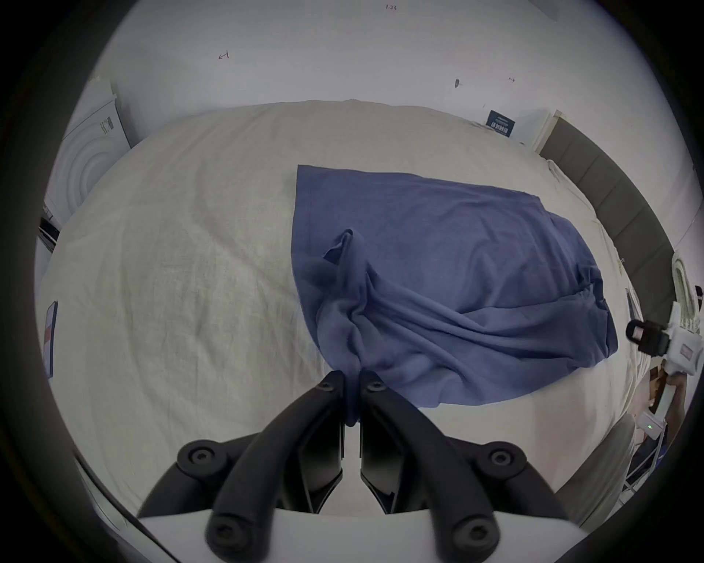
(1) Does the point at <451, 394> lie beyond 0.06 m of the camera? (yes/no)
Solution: Yes.
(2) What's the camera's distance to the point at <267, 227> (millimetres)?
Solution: 222 mm.
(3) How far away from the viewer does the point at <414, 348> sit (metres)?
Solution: 0.160 m.
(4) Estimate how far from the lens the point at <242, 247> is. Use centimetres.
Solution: 20.6 cm.
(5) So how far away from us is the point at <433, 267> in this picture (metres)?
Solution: 0.207 m.
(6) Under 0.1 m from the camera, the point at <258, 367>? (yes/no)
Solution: No.
